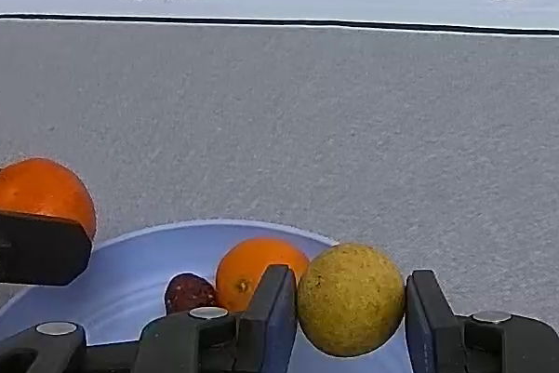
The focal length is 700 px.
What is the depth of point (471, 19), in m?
0.413
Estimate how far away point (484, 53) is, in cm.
38.8
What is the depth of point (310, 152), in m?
0.344
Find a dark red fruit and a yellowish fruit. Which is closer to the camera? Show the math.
Dark red fruit: pixel (184, 289), depth ~ 26.0 cm
Yellowish fruit: pixel (350, 294), depth ~ 13.7 cm
Compare the depths: 13.7 < 26.0
Answer: yellowish fruit
